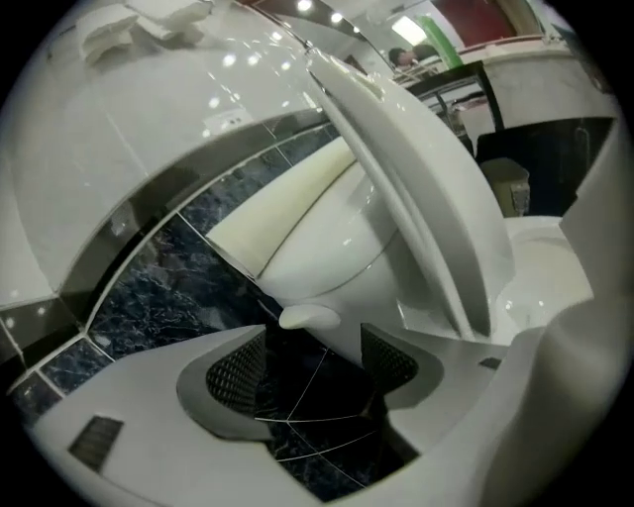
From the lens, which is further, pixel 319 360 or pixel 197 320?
pixel 319 360

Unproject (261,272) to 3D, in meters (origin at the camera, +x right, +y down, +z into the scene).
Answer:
(-0.065, 0.024, 0.173)

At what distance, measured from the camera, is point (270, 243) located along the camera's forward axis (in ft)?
0.570

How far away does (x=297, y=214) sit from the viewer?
20.6cm

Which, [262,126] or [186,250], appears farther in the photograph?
[262,126]

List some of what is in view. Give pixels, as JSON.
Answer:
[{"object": "raised seat", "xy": [416, 188]}, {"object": "white flush lever", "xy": [308, 318]}]

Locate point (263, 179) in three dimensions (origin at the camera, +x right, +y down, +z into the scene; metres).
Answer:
(-0.094, -0.132, 0.245)

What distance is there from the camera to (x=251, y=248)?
0.509 feet

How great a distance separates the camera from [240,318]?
0.672 ft

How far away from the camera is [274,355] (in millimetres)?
234

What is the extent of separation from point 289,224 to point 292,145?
0.755 feet

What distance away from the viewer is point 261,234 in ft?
0.543

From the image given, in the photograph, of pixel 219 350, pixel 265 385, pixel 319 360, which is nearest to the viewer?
pixel 219 350

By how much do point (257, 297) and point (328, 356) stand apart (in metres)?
0.231

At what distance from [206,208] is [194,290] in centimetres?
11.7

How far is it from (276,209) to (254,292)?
13.4cm

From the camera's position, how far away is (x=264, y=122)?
24.8cm

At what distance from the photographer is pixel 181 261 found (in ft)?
0.525
